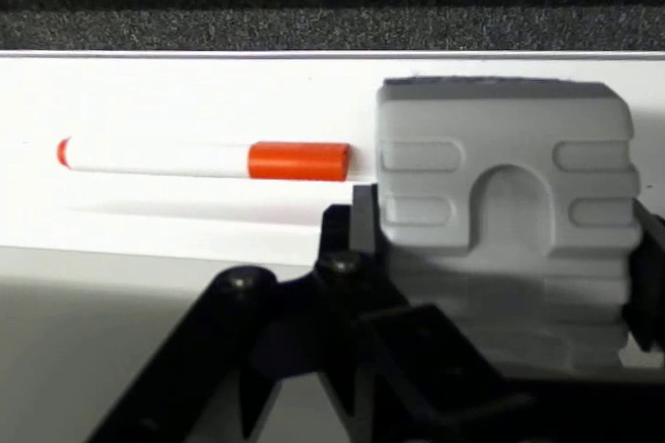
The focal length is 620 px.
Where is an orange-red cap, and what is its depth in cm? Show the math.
Location: (297, 160)
Opposite edges: (246, 159), (350, 162)
Span in pixels = √((350 − 246)² + (162 − 159)²) = 104 px
Actual span ≈ 4.5 cm
Depth = focal length × actual span ÷ span in pixels = 620 × 4.5 ÷ 104 = 26.8 cm
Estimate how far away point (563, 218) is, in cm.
14.7
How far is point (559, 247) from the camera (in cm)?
14.7
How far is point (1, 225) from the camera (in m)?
0.313
